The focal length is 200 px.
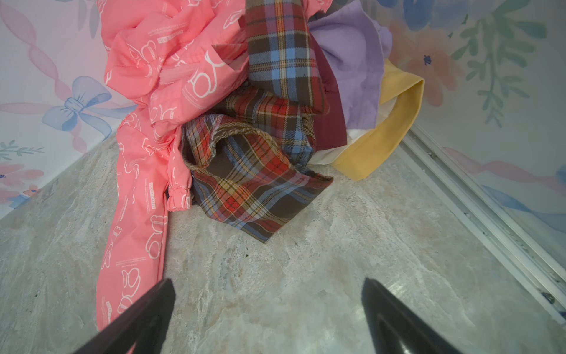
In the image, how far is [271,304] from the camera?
27.9cm

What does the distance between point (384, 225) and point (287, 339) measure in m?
0.19

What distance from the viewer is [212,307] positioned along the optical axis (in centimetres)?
29.8

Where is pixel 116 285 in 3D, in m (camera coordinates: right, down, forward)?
(-0.245, 0.165, 0.320)

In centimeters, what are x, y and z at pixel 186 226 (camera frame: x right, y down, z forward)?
(-14.2, 8.2, 34.8)

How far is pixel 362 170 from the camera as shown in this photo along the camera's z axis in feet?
0.86

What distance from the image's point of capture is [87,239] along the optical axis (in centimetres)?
40.1

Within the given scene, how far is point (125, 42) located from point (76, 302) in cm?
43.5

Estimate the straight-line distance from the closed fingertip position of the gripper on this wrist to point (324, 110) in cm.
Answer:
13.3

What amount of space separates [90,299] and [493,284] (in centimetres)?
60.1

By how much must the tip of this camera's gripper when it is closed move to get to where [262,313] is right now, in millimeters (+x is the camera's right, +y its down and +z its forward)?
(-7, 129, 184)

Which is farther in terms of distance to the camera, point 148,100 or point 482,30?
point 148,100

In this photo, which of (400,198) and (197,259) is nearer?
(400,198)

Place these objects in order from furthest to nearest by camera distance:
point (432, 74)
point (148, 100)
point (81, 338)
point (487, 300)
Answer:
1. point (81, 338)
2. point (148, 100)
3. point (432, 74)
4. point (487, 300)

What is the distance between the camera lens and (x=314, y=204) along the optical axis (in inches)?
11.84

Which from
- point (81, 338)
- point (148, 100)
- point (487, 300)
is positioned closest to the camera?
point (487, 300)

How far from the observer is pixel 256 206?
25.7cm

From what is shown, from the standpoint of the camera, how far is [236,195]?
26.2cm

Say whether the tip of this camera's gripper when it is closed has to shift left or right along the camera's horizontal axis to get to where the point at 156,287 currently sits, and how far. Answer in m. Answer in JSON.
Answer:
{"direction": "left", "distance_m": 0.047}

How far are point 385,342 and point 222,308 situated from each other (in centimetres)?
27.2

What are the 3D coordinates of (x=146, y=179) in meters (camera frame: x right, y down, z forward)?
(-0.208, 0.003, 0.339)

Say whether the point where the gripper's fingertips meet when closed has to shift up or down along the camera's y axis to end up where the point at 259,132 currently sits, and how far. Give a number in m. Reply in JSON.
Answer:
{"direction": "up", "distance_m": 0.086}

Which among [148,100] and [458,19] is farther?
[148,100]

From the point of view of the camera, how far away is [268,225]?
28.2cm

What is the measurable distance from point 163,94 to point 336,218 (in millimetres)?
274

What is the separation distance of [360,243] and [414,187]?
4.07 inches

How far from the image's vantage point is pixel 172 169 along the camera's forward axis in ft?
0.93
